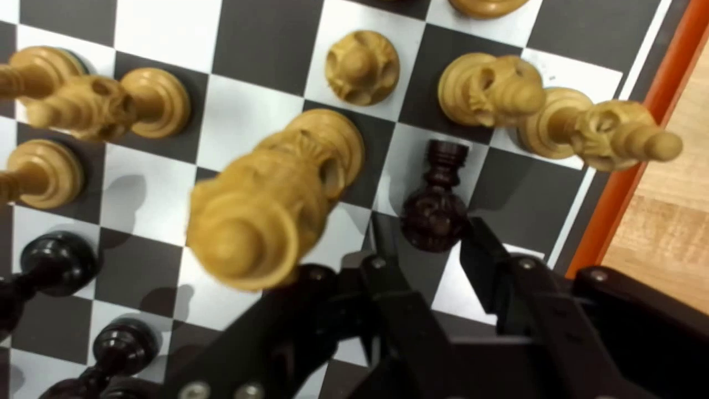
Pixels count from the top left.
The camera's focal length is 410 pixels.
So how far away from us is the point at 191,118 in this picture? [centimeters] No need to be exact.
17
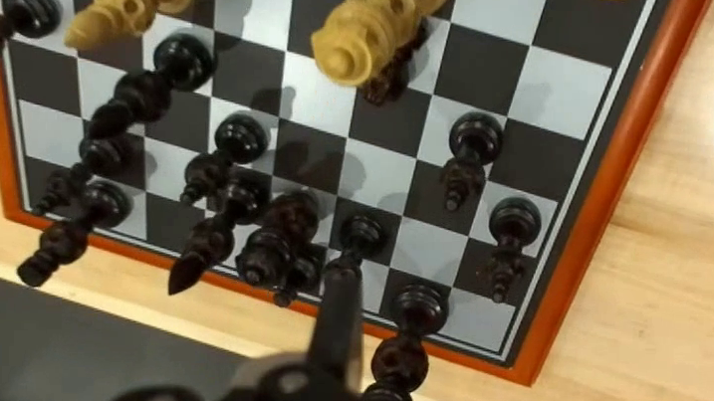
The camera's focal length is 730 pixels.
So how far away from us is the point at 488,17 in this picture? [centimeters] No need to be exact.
34
